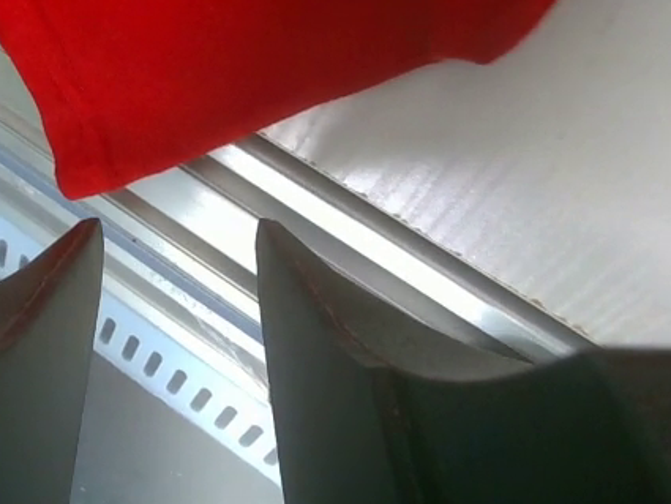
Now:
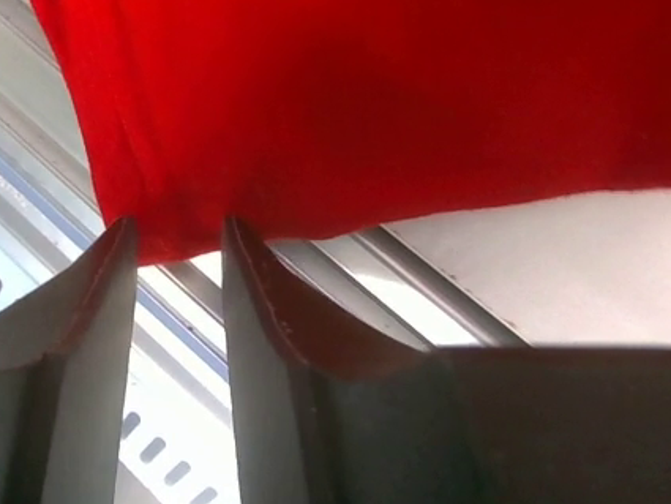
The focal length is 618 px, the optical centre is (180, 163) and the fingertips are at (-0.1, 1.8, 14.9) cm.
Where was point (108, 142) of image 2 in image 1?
[49, 107]
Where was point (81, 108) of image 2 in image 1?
[19, 78]
